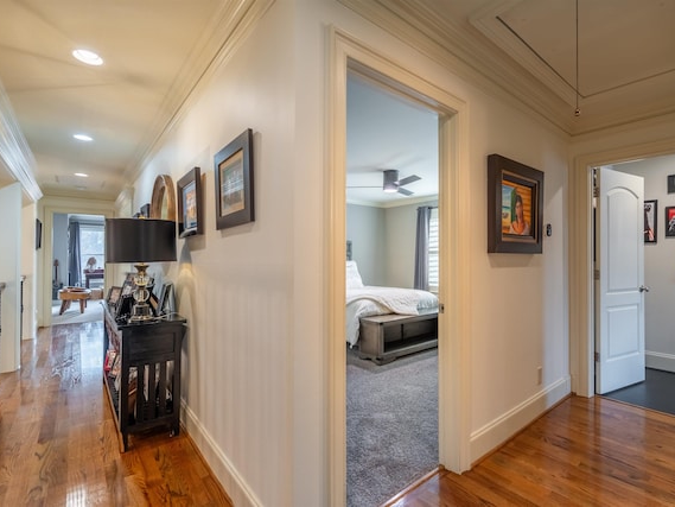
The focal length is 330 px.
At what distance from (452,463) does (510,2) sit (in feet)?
8.02

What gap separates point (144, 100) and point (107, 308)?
2002mm

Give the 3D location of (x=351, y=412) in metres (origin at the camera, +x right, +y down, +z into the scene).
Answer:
(0.12, 1.27, 2.67)

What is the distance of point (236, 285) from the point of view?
5.64 feet

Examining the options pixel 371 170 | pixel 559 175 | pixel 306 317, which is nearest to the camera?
pixel 306 317

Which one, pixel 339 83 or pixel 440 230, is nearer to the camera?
pixel 339 83

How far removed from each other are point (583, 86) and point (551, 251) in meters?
1.26

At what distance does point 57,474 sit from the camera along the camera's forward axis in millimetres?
1913

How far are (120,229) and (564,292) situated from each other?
11.5ft

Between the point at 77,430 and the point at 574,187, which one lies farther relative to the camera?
the point at 574,187

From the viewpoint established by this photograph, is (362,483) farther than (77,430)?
No

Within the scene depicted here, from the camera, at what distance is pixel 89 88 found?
2.49 meters

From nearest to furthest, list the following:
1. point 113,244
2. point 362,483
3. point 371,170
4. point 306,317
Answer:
point 306,317 < point 362,483 < point 113,244 < point 371,170

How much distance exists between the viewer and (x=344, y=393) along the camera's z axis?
1.38 m

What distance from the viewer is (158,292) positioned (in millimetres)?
3209

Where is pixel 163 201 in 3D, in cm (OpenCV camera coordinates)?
(-157, -47, 303)

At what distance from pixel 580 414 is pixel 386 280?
17.7ft

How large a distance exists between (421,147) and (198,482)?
3.63 m

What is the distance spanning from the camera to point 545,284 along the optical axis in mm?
2648

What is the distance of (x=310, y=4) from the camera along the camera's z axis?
128 cm

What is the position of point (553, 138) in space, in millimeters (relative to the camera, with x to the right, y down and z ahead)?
(1835, -977, 2800)

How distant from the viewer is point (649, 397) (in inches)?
114

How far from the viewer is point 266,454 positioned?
1426 mm
